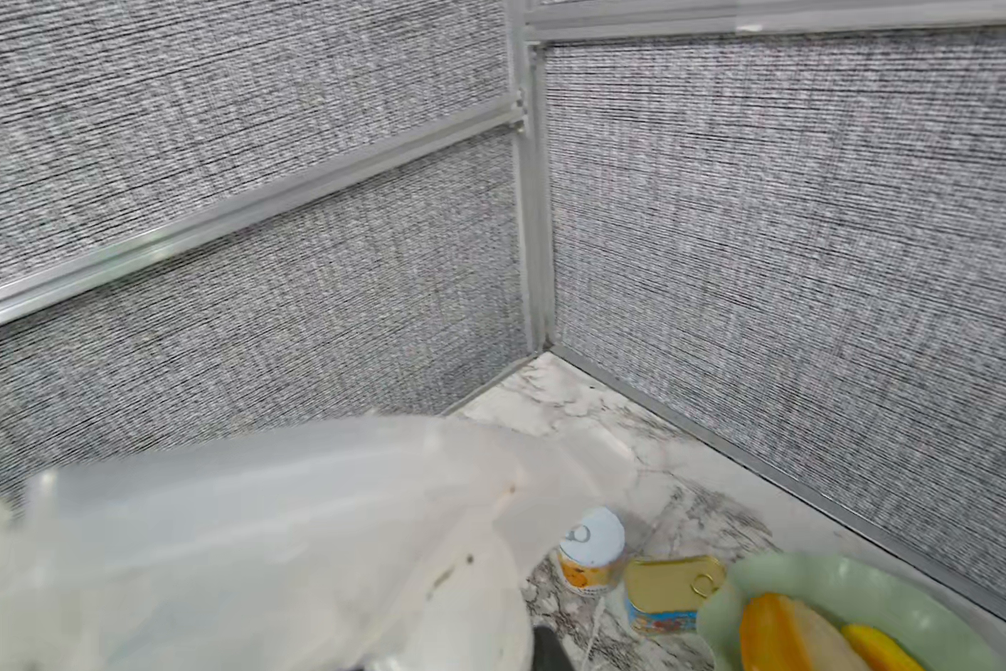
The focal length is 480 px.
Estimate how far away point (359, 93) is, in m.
0.58
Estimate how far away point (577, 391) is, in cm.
78.9
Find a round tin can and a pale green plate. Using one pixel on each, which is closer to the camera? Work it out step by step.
Round tin can: pixel (590, 549), depth ~ 51.2 cm
Pale green plate: pixel (850, 590), depth ~ 45.2 cm
Compare the depths: 45.2 < 51.2
Closer to the camera: pale green plate
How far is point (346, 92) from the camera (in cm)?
57.5
